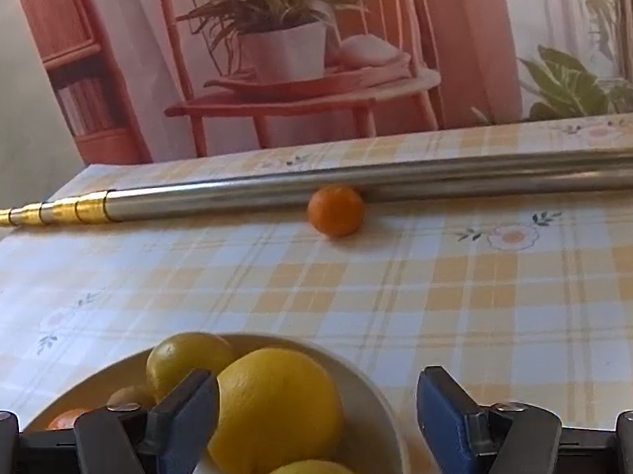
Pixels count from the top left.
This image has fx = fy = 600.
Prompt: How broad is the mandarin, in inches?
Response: 1.5 in

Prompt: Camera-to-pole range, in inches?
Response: 14.1 in

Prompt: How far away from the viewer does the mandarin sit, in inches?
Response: 15.5 in

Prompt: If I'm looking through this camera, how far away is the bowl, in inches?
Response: 8.3 in

